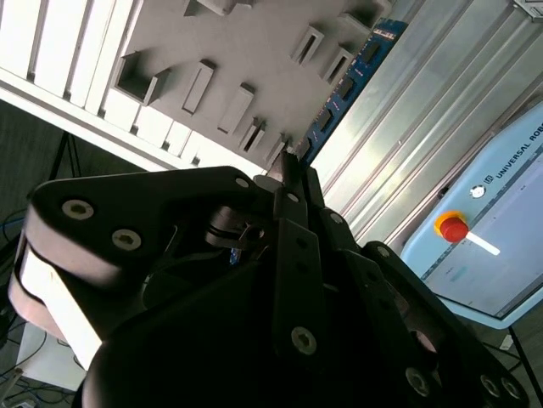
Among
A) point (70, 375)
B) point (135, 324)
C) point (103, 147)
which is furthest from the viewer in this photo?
point (70, 375)

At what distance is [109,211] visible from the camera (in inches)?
3.06

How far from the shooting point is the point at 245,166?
41.4 centimetres

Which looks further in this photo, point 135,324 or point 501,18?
point 501,18

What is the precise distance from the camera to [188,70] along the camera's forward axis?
0.353 m

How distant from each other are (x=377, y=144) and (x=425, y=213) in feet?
0.404

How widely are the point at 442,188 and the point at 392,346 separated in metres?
0.400

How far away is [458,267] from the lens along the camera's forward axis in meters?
0.445

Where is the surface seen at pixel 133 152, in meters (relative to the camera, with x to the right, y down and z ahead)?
(-0.167, -0.060, 0.408)

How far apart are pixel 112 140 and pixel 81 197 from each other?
0.364m

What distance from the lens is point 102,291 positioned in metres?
0.071

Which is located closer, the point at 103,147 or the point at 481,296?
the point at 103,147

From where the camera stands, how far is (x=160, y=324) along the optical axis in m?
0.062

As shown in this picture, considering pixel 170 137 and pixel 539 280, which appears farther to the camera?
pixel 539 280

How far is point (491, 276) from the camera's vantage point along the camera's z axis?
17.95 inches

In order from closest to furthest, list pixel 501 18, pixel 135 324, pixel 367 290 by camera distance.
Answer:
pixel 135 324, pixel 367 290, pixel 501 18

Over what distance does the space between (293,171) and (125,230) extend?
0.092m

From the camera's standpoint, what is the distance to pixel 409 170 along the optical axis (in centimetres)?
41.1

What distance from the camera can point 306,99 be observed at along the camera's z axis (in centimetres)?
36.6

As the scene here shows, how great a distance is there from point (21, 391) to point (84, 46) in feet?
8.228

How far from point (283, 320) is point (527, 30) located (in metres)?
0.413

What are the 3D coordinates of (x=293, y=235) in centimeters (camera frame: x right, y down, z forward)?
(0.7, 1.0, 9.8)

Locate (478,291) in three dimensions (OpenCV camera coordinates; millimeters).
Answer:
(294, 125, 469)
